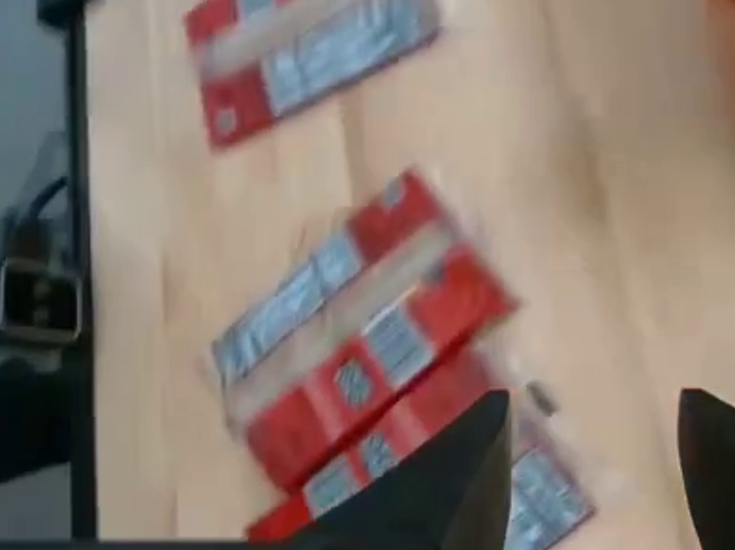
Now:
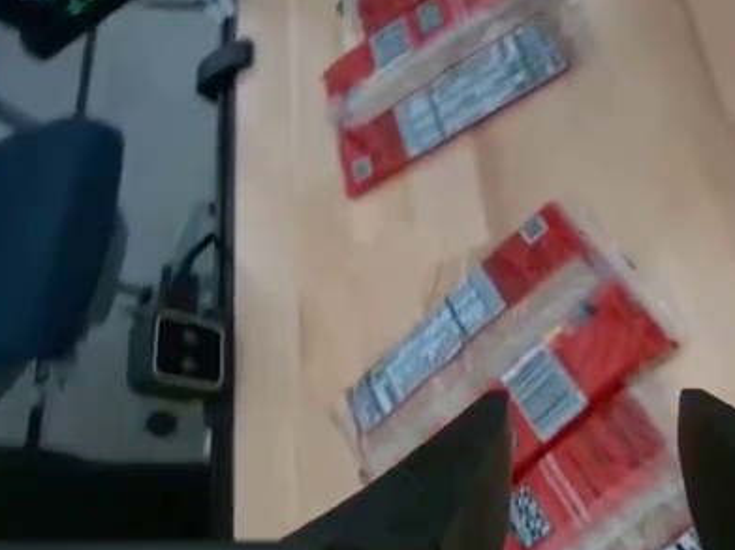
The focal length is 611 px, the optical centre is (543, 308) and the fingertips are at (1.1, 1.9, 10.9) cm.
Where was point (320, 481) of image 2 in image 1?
[187, 434]
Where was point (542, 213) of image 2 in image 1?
[402, 177]
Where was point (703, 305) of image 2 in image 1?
[541, 269]
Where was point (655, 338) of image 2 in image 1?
[498, 299]
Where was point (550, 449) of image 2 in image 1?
[402, 397]
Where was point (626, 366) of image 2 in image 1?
[473, 323]
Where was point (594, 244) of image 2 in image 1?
[449, 210]
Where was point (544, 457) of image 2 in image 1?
[396, 403]
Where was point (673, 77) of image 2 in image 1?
[527, 56]
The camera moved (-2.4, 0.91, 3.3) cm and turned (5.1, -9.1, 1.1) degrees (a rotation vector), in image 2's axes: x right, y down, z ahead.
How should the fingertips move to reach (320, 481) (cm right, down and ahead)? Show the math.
Match in image 1: (187, 434)
Lens distortion: small, but the point shifts too little to triangulate reliably
Depth by eye ≈ 33.1 cm
Right of the camera ≈ -12.2 cm
Down from the camera ≈ 9.5 cm
From the fingertips = (right, down, depth) − fingertips = (-12.2, 9.5, 33.1) − (1.1, 1.9, 10.9) = (-13.3, 7.6, 22.2) cm
If I closed now, would that point be between the fingertips? no
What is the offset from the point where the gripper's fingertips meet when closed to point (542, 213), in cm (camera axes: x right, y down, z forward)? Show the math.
Match in image 1: (402, 177)
Lens distortion: small
With the camera's turn undone = (402, 177) rotated by (-5.1, 9.1, -1.1) degrees = (501, 237)
Shift in x = 501 − 542 = -41 px
Pixels from centre = 501 − 543 = -42 px
Depth = (focal length × move right − pixels from centre × move ahead) ÷ shift = (611 × (-2.4) − (-42) × 3.3) ÷ (-41) = (-1466.4 − (-138.6)) ÷ (-41) = -1327.8 ÷ (-41) = 32.4 cm
Right of the camera = (x − centre x) × depth ÷ focal length = (542 − 543) × 32.4 ÷ 611 = -0.1 cm
Down from the camera = (y − centre y) × depth ÷ focal length = (213 − 308) × 32.4 ÷ 611 = -5.0 cm
From the fingertips = (right, down, depth) − fingertips = (-0.1, -5.0, 32.4) − (1.1, 1.9, 10.9) = (-1.2, -6.9, 21.5) cm
If I closed now, would that point be between the fingertips? no
